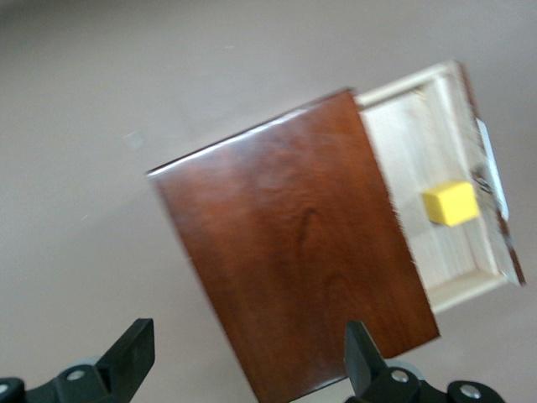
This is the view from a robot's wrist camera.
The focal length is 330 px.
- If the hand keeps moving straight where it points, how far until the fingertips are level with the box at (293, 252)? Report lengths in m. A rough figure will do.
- 0.23 m
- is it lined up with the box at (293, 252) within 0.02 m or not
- no
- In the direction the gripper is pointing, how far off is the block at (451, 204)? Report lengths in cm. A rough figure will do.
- 29 cm
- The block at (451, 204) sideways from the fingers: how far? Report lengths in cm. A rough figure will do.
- right 26 cm
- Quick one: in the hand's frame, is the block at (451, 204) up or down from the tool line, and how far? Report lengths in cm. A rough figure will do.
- up 4 cm
